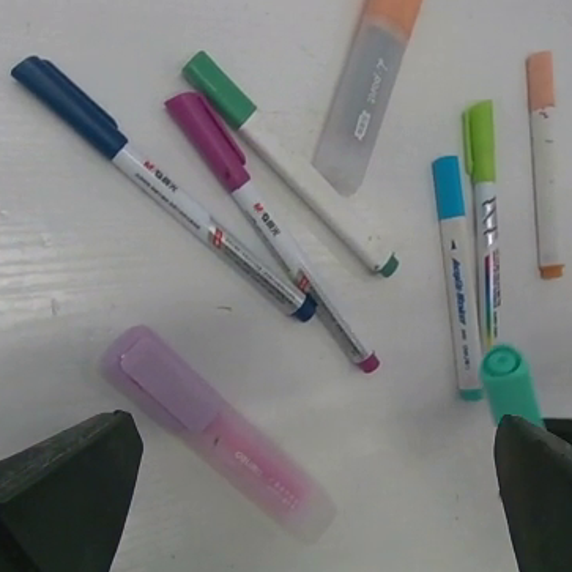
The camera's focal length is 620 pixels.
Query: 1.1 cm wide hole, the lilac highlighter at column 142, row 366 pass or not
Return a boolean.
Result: False
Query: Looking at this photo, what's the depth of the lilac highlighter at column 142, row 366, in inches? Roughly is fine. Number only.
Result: 9
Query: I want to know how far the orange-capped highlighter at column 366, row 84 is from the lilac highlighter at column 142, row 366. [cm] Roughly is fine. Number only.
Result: 16
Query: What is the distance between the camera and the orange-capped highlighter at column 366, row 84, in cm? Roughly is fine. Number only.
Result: 27
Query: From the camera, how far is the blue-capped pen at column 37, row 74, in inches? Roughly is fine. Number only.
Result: 8
